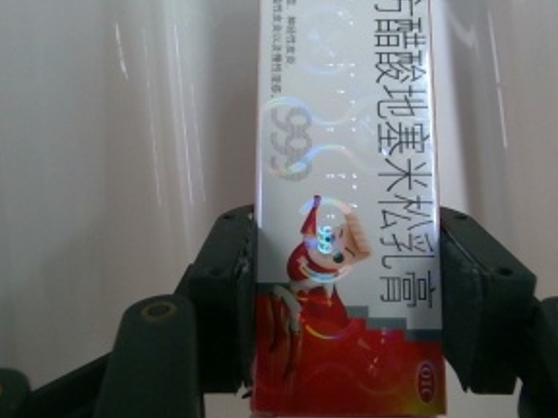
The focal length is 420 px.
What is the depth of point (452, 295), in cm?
8.4
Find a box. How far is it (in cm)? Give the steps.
Location: (347, 298)
Edge pixels: (256, 200), (436, 200)
Size in pixels = 436 - 256 = 180 px
Actual size ≈ 4.0 cm
Distance = focal length * actual size / size in pixels = 420 * 4.0 / 180 = 9.3 cm
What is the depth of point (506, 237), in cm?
20.2
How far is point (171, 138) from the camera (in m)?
0.19
